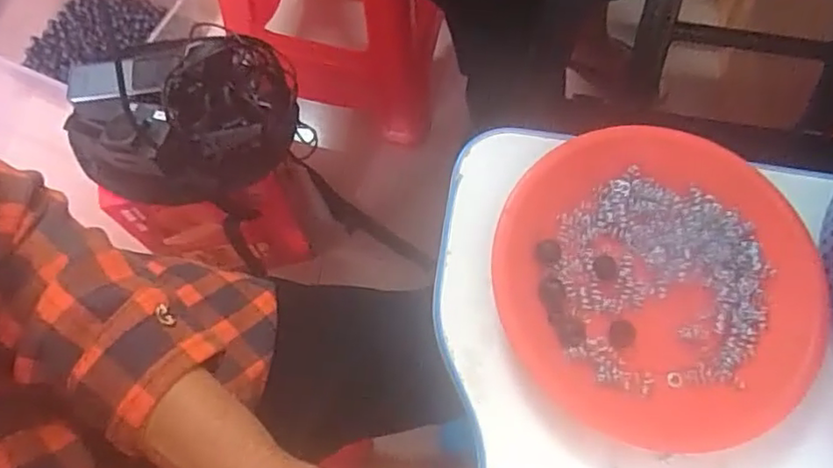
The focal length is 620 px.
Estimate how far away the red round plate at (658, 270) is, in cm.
37.7
